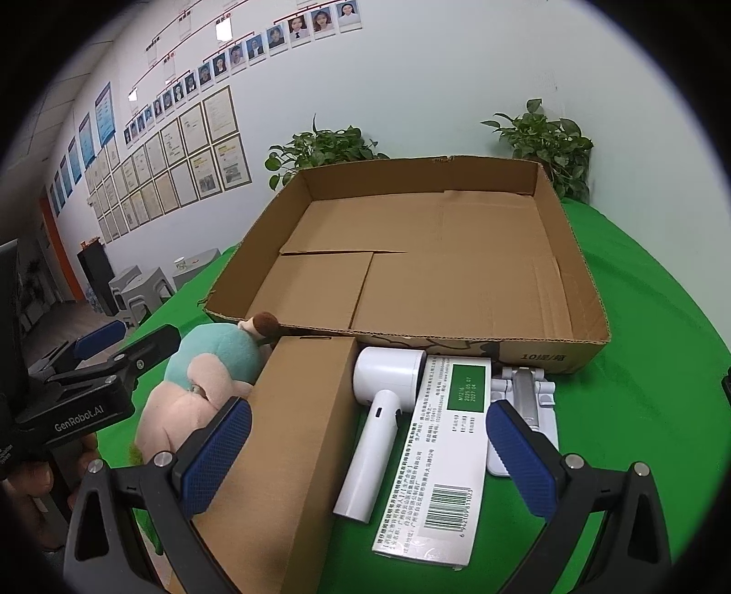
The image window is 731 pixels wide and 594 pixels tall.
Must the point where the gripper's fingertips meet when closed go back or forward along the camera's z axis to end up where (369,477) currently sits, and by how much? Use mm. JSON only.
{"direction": "forward", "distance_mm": 46}

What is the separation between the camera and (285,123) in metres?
1.288

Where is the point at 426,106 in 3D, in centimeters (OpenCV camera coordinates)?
(27.1, -96.9, 105.4)

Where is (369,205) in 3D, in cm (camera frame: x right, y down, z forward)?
(0.0, -19.8, 50.9)

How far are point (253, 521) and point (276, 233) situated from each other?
442 millimetres

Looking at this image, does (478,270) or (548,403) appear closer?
(548,403)

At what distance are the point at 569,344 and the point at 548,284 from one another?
0.509ft

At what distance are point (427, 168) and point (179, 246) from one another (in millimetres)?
2505

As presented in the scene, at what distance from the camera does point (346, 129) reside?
1236 mm

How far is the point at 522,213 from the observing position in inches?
16.42

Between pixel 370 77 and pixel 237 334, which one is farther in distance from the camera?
pixel 370 77

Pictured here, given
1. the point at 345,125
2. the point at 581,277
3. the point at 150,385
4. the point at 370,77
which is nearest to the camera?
the point at 581,277

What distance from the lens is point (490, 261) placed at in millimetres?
372

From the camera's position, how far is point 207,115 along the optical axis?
4.335 ft

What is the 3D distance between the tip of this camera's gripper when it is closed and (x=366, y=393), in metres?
0.111

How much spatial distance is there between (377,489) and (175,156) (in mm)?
2459

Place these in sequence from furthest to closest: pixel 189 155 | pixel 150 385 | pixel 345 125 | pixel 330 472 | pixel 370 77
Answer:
1. pixel 189 155
2. pixel 345 125
3. pixel 370 77
4. pixel 150 385
5. pixel 330 472

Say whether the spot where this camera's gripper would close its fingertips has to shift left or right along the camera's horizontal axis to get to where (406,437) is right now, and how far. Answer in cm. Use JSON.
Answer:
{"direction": "right", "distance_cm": 3.1}

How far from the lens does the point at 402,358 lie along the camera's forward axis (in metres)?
0.236

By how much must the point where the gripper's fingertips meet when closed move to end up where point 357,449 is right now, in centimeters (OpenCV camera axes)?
(-1.0, 7.2, 6.6)

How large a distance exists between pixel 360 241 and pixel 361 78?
1197 mm

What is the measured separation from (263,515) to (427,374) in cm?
17.6

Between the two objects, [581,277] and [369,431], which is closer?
[369,431]

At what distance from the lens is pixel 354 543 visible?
0.496 feet

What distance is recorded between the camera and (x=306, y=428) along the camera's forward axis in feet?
0.614

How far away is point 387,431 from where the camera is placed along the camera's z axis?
0.203m

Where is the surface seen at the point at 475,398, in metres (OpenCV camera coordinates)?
(0.086, 0.073, 0.206)
